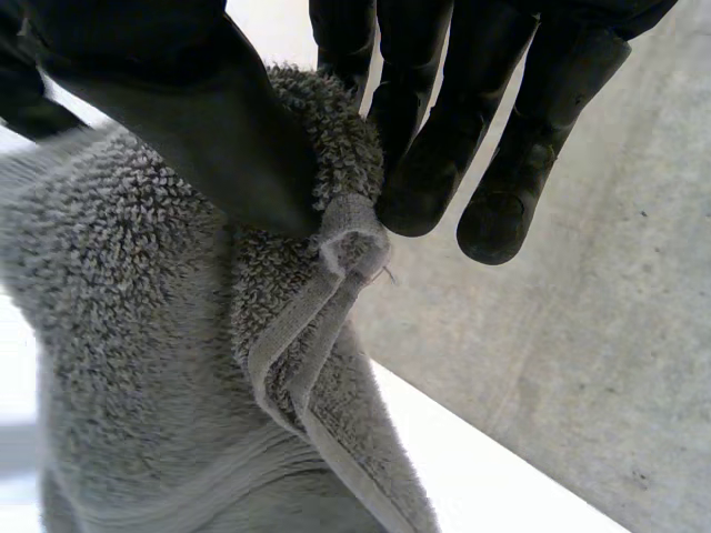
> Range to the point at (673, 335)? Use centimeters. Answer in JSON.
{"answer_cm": 59.8}
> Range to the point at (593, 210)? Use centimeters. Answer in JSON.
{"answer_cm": 67.5}
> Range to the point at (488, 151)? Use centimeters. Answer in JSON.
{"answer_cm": 78.9}
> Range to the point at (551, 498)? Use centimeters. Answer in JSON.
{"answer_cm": 62.1}
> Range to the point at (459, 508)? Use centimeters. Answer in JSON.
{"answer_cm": 54.0}
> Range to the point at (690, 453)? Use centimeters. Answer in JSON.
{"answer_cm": 57.6}
